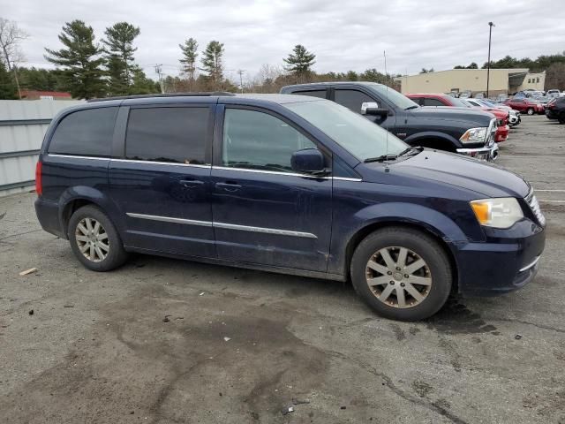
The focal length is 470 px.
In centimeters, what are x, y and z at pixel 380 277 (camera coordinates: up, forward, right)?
(-53, 372, 78)

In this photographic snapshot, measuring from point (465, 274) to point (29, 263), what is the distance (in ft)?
15.9

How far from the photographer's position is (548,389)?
2816 millimetres

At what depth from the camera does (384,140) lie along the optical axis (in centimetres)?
463

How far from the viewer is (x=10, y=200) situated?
930 centimetres

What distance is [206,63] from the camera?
240 feet

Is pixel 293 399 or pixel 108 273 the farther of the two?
pixel 108 273

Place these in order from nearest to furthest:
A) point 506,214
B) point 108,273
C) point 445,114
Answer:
point 506,214, point 108,273, point 445,114

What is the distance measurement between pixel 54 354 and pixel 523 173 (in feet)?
33.9

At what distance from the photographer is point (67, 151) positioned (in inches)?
203

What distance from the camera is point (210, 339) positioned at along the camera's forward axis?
3.57 metres

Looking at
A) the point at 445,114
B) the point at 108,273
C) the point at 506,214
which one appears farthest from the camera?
the point at 445,114

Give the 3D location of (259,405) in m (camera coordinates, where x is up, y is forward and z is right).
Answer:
(-1.15, 2.78, -0.14)

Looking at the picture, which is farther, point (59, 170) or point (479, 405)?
point (59, 170)

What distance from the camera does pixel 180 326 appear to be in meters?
3.80

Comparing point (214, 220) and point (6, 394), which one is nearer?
point (6, 394)

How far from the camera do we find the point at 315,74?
7038 cm

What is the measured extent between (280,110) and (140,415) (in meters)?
2.61

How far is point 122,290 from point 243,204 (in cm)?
158

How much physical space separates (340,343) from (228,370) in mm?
856

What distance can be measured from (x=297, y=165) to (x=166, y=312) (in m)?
1.72

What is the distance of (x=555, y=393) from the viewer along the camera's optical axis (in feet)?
9.08

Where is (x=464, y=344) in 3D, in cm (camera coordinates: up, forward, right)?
(-95, 337, 132)
